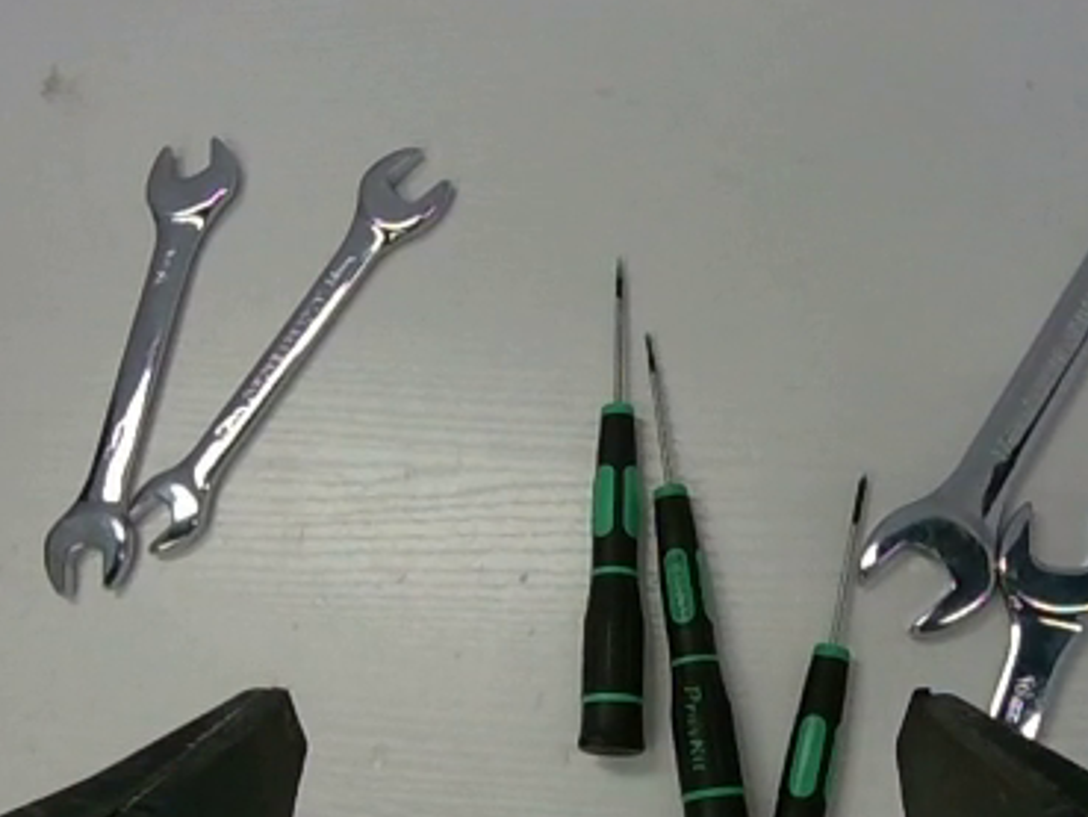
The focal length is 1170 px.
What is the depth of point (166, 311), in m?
0.373
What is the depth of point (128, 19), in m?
0.411
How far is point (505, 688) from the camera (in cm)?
31.9
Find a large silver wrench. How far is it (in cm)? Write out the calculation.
Location: (387, 219)
Edge pixels: (167, 508), (403, 195)
Size in pixels = sqrt((403 - 167)^2 + (508 - 195)^2) = 392 px
Physical size: about 12.1 cm
Depth = focal length * physical size / size in pixels = 1170 * 12.1 / 392 = 36.1 cm
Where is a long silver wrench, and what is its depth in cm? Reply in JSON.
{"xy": [184, 204], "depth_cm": 38.1}
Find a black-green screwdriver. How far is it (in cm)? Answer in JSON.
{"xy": [611, 626], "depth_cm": 30.2}
